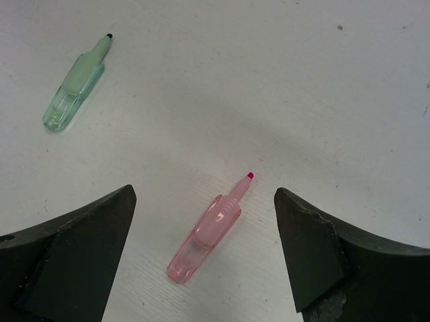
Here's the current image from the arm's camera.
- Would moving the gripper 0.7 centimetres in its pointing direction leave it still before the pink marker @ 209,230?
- yes
